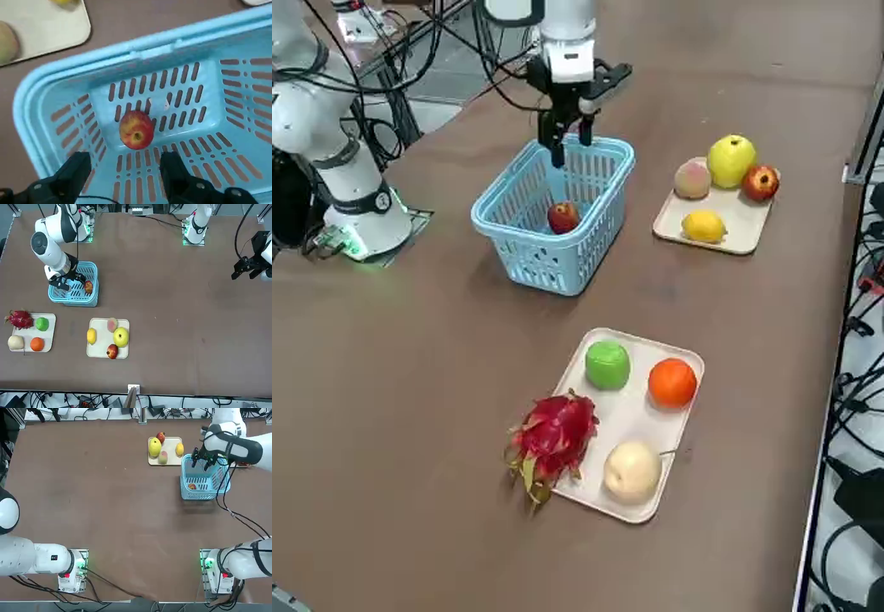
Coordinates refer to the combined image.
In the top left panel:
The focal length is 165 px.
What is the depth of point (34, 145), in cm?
17.7
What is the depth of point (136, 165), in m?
0.31
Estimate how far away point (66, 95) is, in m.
0.23
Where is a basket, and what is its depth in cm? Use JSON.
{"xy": [51, 85], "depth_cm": 17.3}
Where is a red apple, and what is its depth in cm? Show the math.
Position in the image: (136, 130)
Edge pixels: (136, 110), (136, 150)
Size in the image = 150 − 110 = 40 px
Actual size ≈ 7.5 cm
Depth = focal length × actual size / size in the image = 165 × 7.5 / 40 = 30.9 cm
